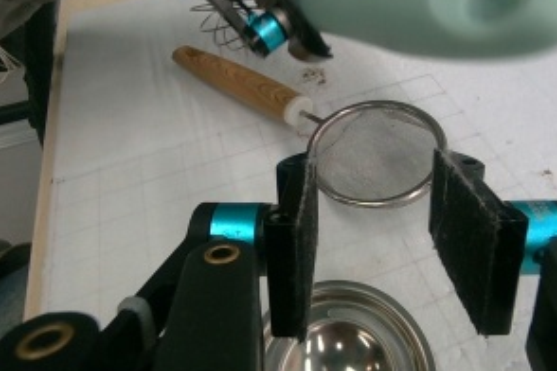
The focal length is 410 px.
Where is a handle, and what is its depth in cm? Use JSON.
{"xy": [233, 80], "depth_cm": 25.2}
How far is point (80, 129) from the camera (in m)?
0.263
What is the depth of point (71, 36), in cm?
33.2
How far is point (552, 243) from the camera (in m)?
0.069
